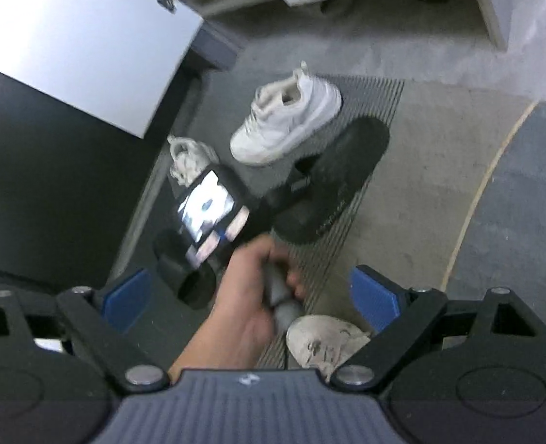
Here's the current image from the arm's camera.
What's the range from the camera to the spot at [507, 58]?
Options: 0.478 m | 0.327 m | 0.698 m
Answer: 0.478 m
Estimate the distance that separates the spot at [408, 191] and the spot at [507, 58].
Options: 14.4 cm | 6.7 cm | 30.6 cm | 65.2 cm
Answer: 30.6 cm
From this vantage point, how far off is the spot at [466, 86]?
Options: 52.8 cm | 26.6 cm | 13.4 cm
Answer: 52.8 cm
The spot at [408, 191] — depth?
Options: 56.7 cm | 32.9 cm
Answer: 56.7 cm
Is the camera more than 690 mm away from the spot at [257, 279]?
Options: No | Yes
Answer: No
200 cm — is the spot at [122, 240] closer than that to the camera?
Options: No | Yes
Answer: Yes
